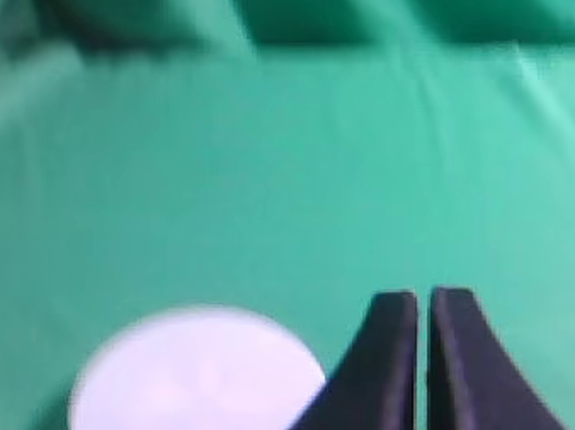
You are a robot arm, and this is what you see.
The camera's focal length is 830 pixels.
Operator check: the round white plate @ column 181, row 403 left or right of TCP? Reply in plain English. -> Relative to my fingers, the round white plate @ column 181, row 403 is on my left.
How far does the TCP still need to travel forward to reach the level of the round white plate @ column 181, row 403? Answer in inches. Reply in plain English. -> The round white plate @ column 181, row 403 lies ahead of the gripper tips, along the gripper axis, by 8.8 in.
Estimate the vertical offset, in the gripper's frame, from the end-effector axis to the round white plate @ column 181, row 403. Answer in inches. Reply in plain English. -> The up/down offset of the round white plate @ column 181, row 403 from the tool axis, in the gripper's frame, is 7.5 in down.
